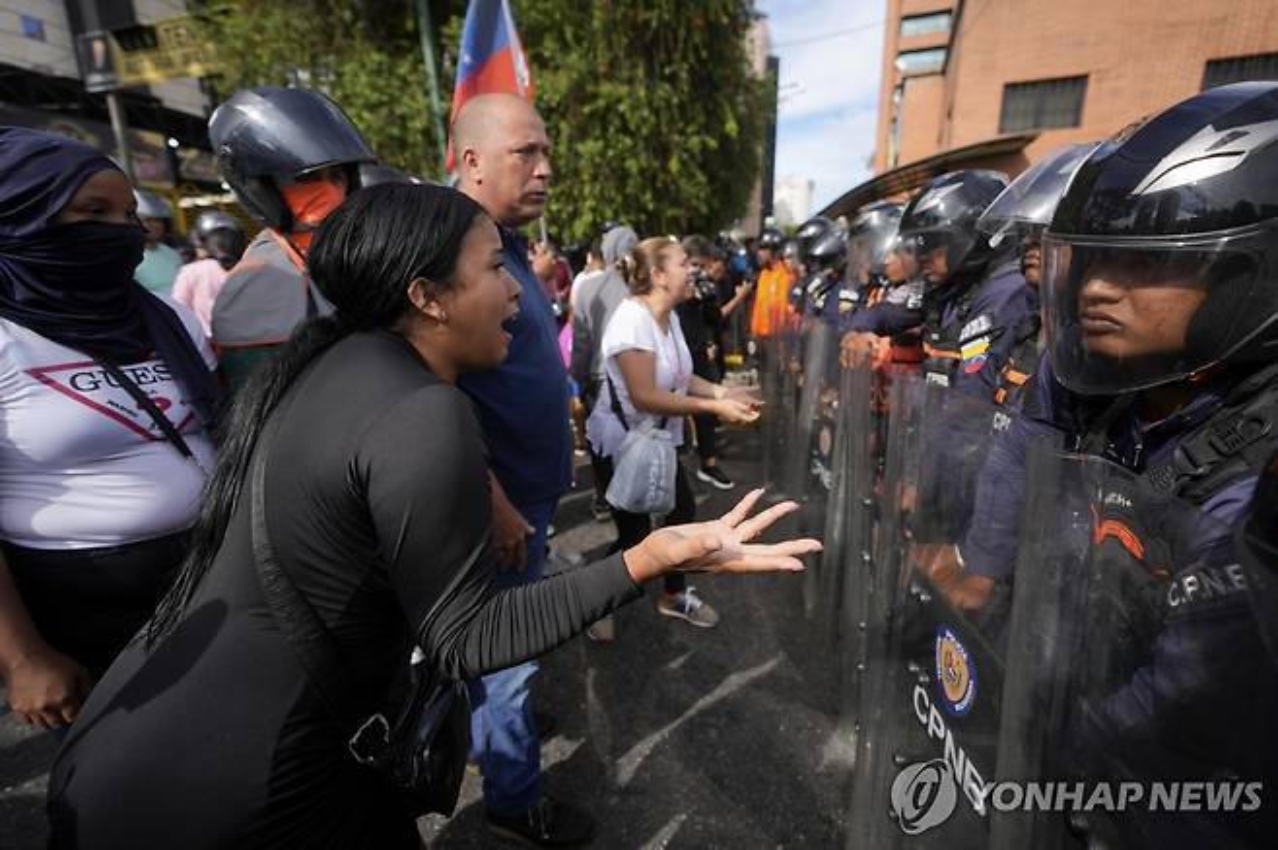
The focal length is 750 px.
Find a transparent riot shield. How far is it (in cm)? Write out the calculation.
Position in the image: (853, 534)
Opposite edges: (849, 740), (865, 363)
Apparent size = sqrt((865 - 849)^2 + (740 - 363)^2) = 377 px
Physical size: about 83.3 cm
Depth = focal length * physical size / apparent size = 750 * 83.3 / 377 = 165.7 cm
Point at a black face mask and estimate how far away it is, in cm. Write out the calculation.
Position in the image: (82, 257)
Opposite edges: (6, 259), (142, 255)
Apparent size = sqrt((142 - 6)^2 + (259 - 255)^2) = 136 px
Physical size: about 19.3 cm
Depth = focal length * physical size / apparent size = 750 * 19.3 / 136 = 106.4 cm
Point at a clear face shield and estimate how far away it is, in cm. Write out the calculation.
Position in the image: (1152, 307)
Opposite edges: (1047, 325), (1277, 282)
Apparent size = sqrt((1277 - 1047)^2 + (325 - 282)^2) = 234 px
Physical size: about 27.9 cm
Depth = focal length * physical size / apparent size = 750 * 27.9 / 234 = 89.4 cm
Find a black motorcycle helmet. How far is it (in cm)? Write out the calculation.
Position in the image: (280, 146)
Opposite edges: (216, 156), (358, 132)
Apparent size = sqrt((358 - 216)^2 + (156 - 132)^2) = 144 px
Physical size: about 25.8 cm
Depth = focal length * physical size / apparent size = 750 * 25.8 / 144 = 134.4 cm
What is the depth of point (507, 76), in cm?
218.5
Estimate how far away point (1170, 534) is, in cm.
67.3
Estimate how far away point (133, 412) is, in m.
1.09
